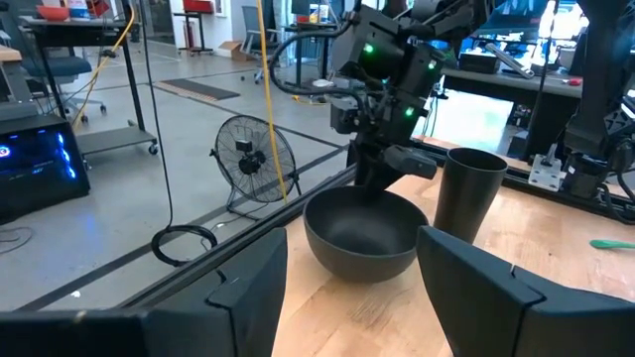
Looking at this image, is the bowl at (360,228) to the left of the gripper? Write 1 for yes and 0 for no.
0

On the image's horizontal axis, does the cup fall left or right of the bowl at (360,228)?
right

In the direction the gripper is pointing, would moving 0.4 meters take the fingertips beyond the bowl at (360,228)? Write 1 for yes and 0 for no.
1

